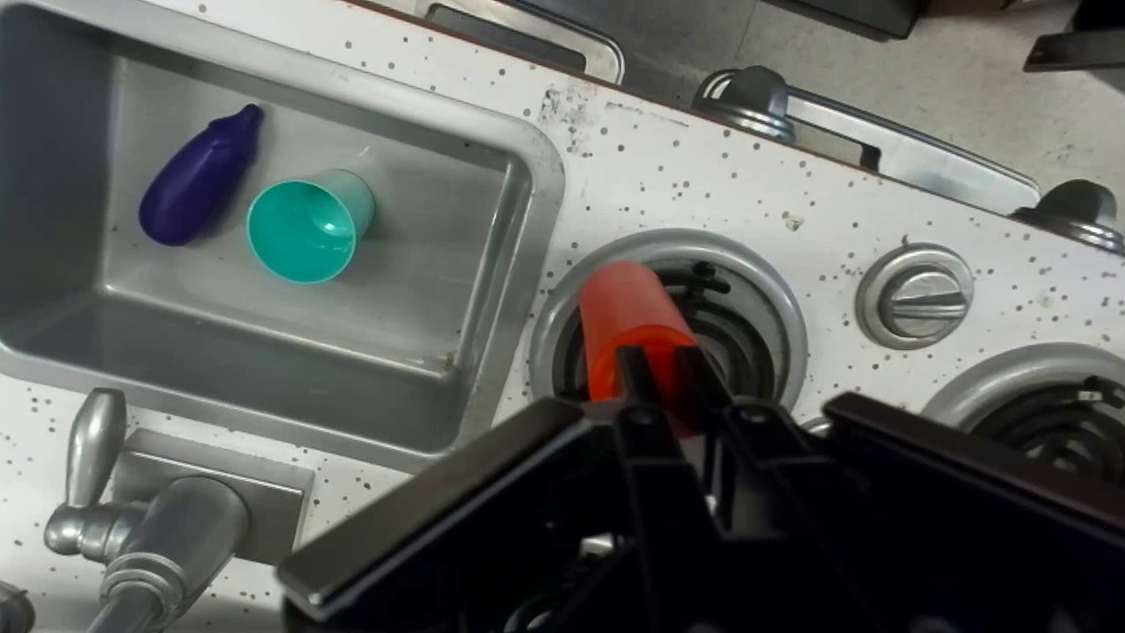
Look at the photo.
To slide the teal mug at [308, 229] toward the centre of the photo, which side of it should I push, right or left?

Left

Turning the picture 90 degrees anticlockwise into portrait, which half would hold the teal mug at [308, 229], the top or bottom?

Bottom

